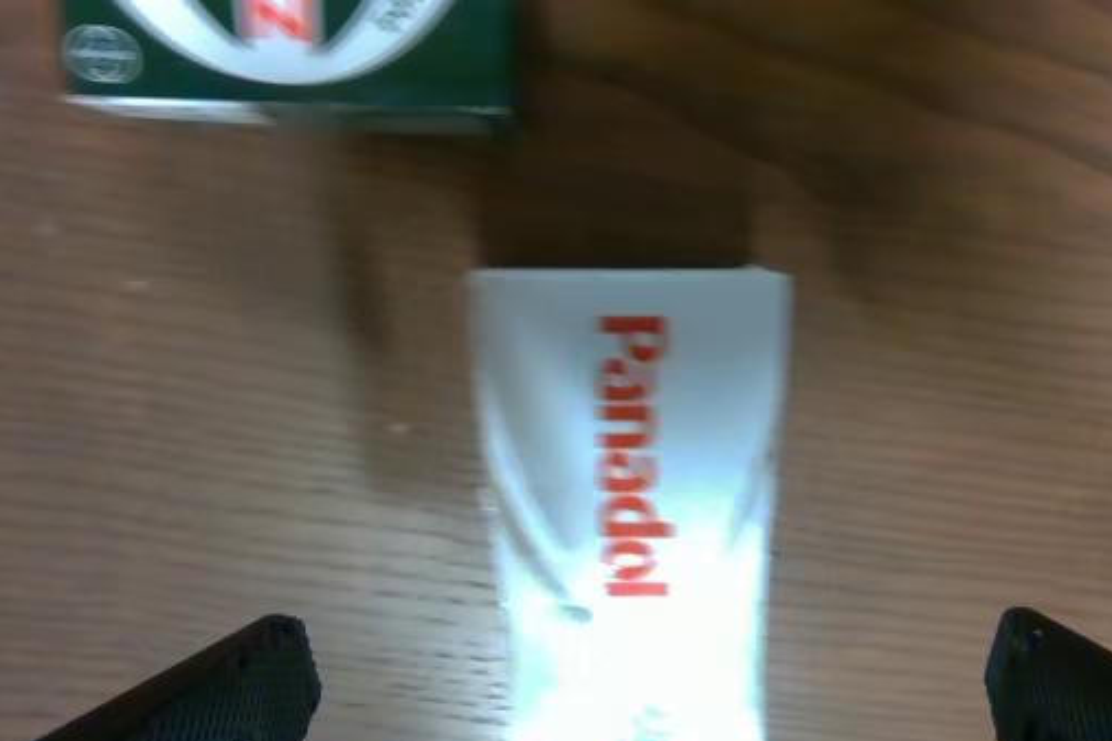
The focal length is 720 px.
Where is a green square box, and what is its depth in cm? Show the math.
Location: (387, 64)
Edge pixels: (64, 67), (510, 67)
Span in the image = 510 - 64 = 446 px
Actual span: about 6.3 cm
Distance = focal length * actual span / span in the image = 720 * 6.3 / 446 = 10.2 cm
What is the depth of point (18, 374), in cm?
13.3
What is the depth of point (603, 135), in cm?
13.2
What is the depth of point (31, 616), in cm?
14.4
